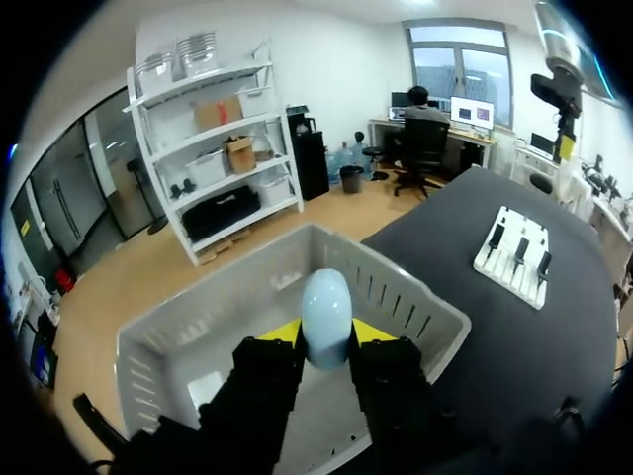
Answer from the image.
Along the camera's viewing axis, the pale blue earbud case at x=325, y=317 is 8.8 centimetres out.
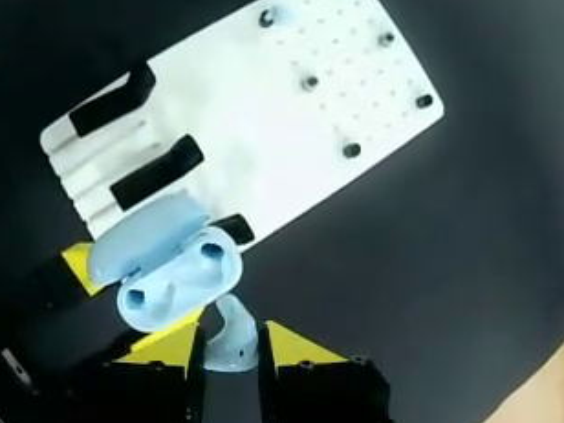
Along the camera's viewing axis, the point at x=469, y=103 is 31.9 centimetres out.
